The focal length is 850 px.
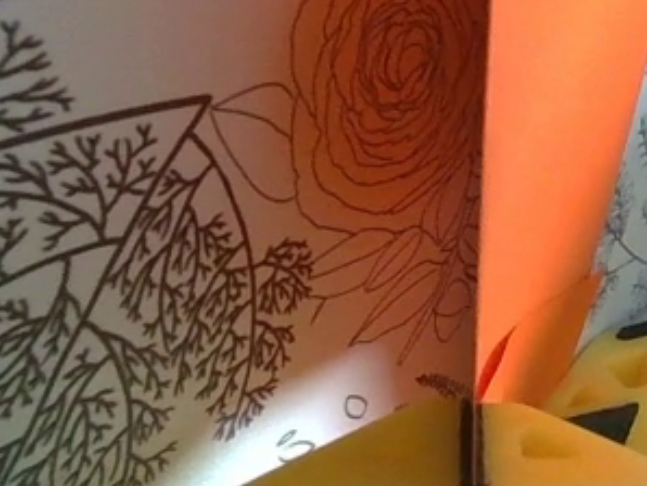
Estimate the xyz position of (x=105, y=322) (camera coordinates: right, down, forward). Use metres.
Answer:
(-0.019, 0.007, 0.081)

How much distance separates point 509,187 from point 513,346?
0.030 metres

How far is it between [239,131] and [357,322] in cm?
3.5

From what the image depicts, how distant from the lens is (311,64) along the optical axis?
8.7 centimetres

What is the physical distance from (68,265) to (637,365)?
121mm

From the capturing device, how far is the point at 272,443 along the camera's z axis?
0.106 metres

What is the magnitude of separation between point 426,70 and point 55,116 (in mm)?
46

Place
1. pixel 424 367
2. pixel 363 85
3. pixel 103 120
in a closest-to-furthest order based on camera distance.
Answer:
pixel 103 120
pixel 363 85
pixel 424 367

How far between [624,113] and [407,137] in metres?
0.056

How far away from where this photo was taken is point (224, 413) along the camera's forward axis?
0.097 meters

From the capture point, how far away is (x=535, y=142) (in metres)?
0.116

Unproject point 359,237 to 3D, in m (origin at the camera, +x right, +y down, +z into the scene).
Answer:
(0.004, -0.001, 0.103)

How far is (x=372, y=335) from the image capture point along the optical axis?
0.112 metres

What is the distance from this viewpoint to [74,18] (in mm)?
67

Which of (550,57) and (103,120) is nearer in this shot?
(103,120)

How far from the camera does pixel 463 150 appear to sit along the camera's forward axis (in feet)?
0.367

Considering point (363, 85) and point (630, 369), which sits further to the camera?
point (630, 369)

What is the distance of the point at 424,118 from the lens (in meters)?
0.103

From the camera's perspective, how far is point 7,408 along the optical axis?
0.254 ft

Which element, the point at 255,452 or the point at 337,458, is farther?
the point at 255,452

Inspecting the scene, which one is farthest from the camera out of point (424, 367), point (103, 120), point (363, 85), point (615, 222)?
point (615, 222)

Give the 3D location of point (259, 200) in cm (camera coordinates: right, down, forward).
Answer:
(-0.6, -0.4, 8.9)

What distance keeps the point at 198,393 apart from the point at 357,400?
2.8cm
